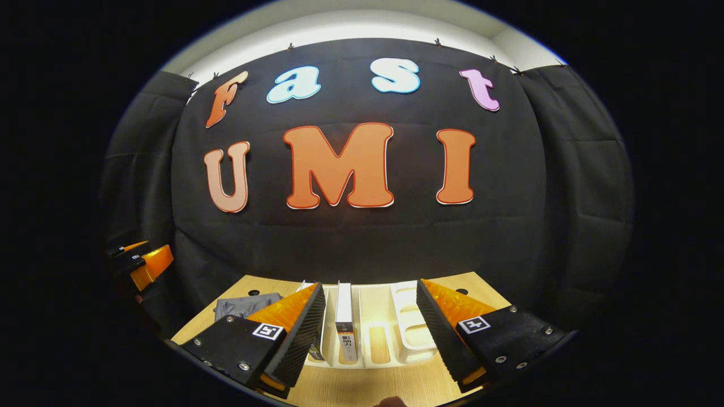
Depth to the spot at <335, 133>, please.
around 52.1 cm
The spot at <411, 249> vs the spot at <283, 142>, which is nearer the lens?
the spot at <283, 142>
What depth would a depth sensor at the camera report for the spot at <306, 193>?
around 56.3 cm
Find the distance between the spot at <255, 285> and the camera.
around 63.7 cm
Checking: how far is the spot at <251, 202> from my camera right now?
around 56.2 cm
